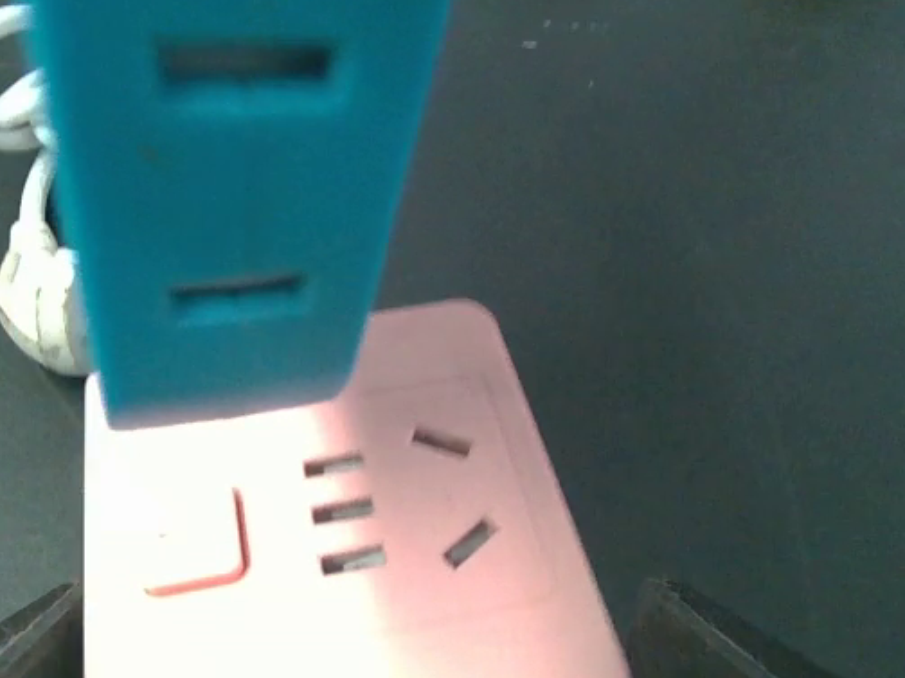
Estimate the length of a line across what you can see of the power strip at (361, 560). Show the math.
True size ≈ 5.7 cm
Endpoints: (86, 623), (566, 514)
Size in the image = √((566 - 86)² + (623 - 514)²) = 492 px
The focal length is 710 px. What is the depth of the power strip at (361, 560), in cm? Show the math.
Depth = focal length × true size / size in the image = 710 × 5.7 / 492 = 8.2 cm
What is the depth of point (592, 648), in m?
0.076
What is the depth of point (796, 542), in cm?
18.4
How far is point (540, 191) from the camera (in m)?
0.255
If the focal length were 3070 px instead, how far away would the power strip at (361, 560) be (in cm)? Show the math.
Depth = focal length × true size / size in the image = 3070 × 5.7 / 492 = 35.6 cm
